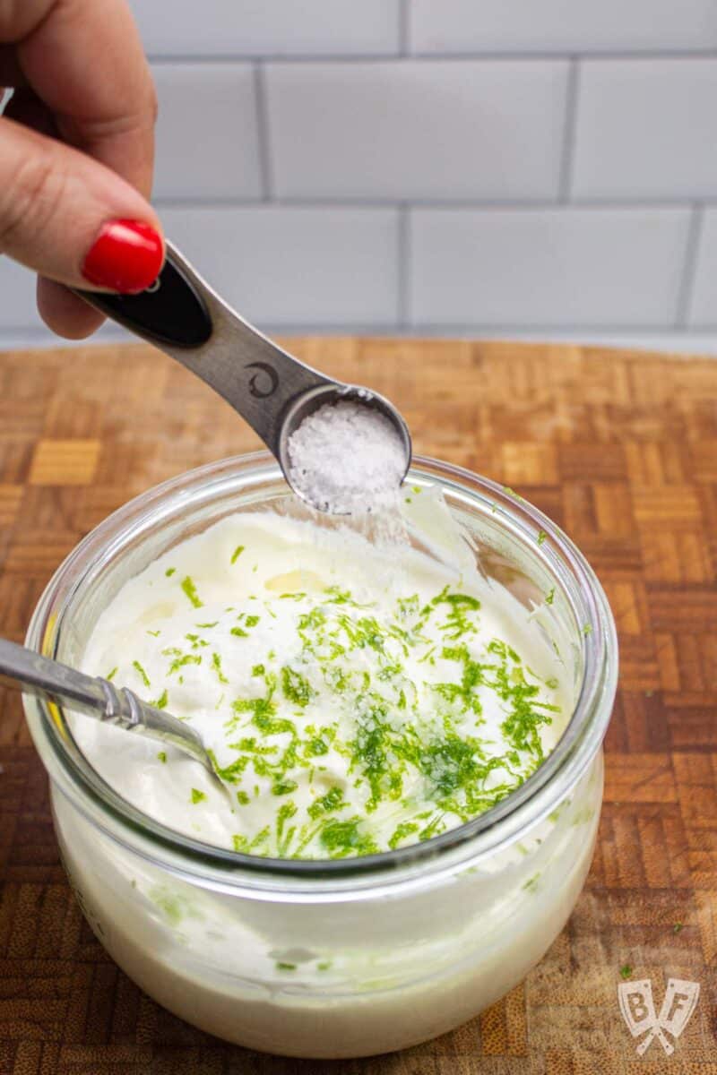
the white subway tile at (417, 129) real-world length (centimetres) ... 14.7
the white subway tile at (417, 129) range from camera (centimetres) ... 92.0
